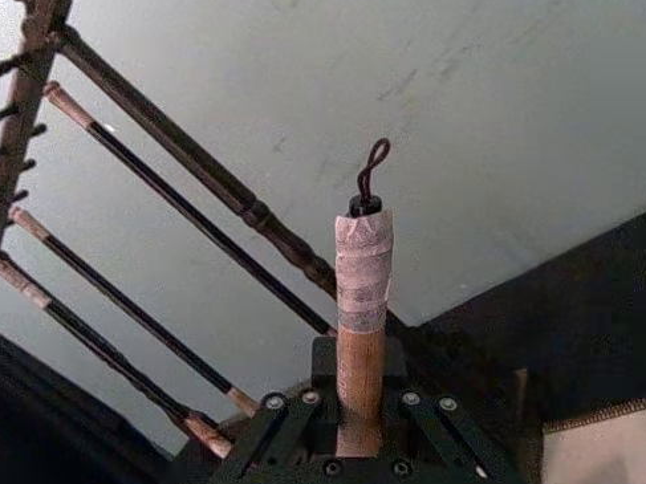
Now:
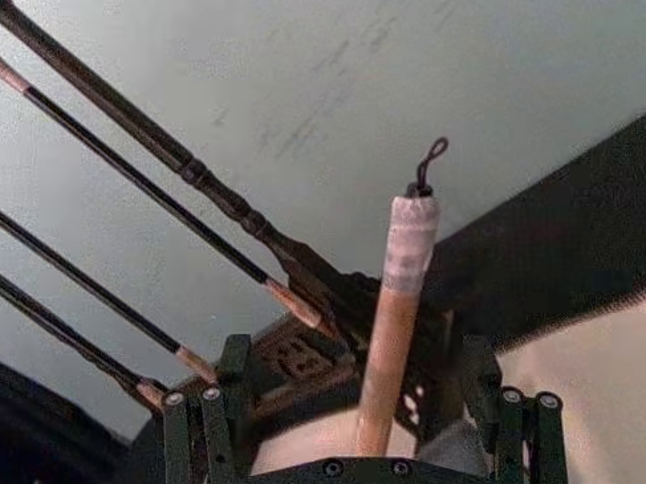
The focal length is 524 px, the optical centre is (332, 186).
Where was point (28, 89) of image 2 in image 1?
[91, 124]
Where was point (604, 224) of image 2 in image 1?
out of view
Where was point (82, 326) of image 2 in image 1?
[132, 341]
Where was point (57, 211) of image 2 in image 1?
[112, 229]
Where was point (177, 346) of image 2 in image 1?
[229, 387]
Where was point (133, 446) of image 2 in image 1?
[176, 463]
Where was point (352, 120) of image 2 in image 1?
[416, 151]
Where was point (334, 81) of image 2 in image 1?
[400, 111]
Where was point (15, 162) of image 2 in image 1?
[74, 179]
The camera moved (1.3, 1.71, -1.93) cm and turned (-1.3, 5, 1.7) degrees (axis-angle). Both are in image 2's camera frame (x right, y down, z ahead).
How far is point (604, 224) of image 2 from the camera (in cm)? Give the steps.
Same point in image 1: out of view, so can't triangulate
Estimated depth: about 31.5 cm
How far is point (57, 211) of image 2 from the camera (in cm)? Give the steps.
Same point in image 1: (112, 229)
Lens distortion: small
Corrected for the turn = (112, 229) rotated by (1.3, -5, -1.7) degrees = (58, 226)
Disparity in y = 226 - 211 = 15 px
Pixels from centre = 226 - 186 = 40 px
Depth = (focal length * move down - pixels from centre * move ahead) / disparity = (524 * 1.71 - 40 * (-1.93)) / 15 = (896.04 - (-77.2)) / 15 = 973.24 / 15 = 64.9 cm
